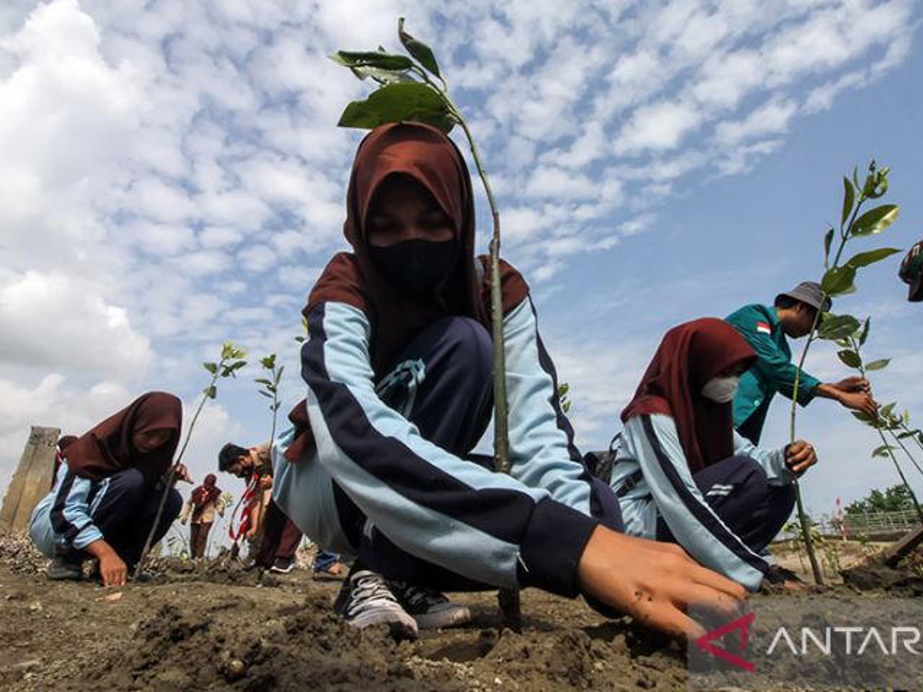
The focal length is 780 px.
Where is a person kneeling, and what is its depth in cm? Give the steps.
Pixel: (704, 457)
Edge pixels: (672, 330), (735, 581)
Size in pixels = √((735 - 672)² + (581 - 330)²) = 259 px
Actual size ≈ 72.9 cm
Distance = focal length · actual size / size in pixels = 780 · 72.9 / 259 = 219.5 cm
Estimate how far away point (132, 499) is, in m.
2.975
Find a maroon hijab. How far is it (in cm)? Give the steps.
Pixel: (370, 285)
Edge pixels: (298, 458), (436, 132)
Size in pixels = √((436 - 298)² + (458 - 132)²) = 354 px
Actual size ≈ 63.8 cm
Distance = focal length · actual size / size in pixels = 780 · 63.8 / 354 = 140.6 cm
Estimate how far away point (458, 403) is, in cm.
137.2
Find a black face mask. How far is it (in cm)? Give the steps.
Pixel: (415, 265)
Edge pixels: (376, 266), (454, 262)
Size in pixels = √((454 - 376)² + (266 - 262)²) = 78 px
Actual size ≈ 14.0 cm
Distance = focal length · actual size / size in pixels = 780 · 14.0 / 78 = 140.0 cm
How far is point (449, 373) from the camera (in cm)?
135.9
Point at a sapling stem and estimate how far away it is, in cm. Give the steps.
Pixel: (497, 331)
Edge pixels: (445, 84), (519, 630)
Size in pixels = √((519 - 445)² + (630 - 84)²) = 551 px
Actual size ≈ 78.6 cm
Distance = focal length · actual size / size in pixels = 780 · 78.6 / 551 = 111.3 cm
